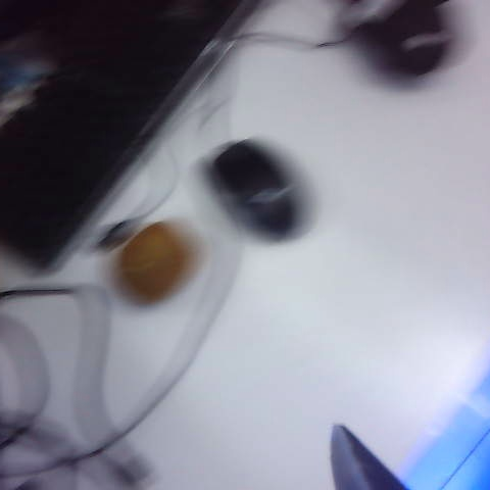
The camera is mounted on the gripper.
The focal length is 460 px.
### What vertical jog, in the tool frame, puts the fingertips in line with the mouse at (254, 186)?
Down: 6.1 cm.

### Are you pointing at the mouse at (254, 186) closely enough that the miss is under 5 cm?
No.

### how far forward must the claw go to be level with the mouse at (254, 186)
29.0 cm.

